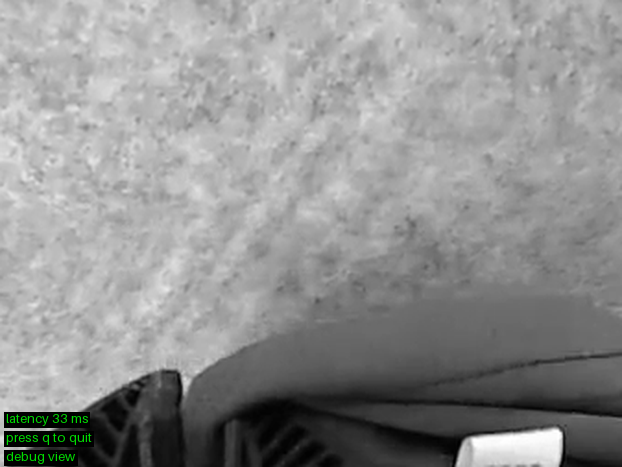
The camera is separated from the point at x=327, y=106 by 152 mm.
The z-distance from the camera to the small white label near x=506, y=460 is 143 mm.
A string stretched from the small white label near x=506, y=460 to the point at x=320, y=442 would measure 46 mm.
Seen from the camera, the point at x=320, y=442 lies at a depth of 111 mm.
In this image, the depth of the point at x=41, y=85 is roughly 144 mm.
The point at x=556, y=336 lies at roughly 142 mm from the camera.
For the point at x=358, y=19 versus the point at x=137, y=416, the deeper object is the point at x=358, y=19.
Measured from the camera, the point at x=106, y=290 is 154 mm away.
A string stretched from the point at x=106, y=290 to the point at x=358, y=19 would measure 67 mm.
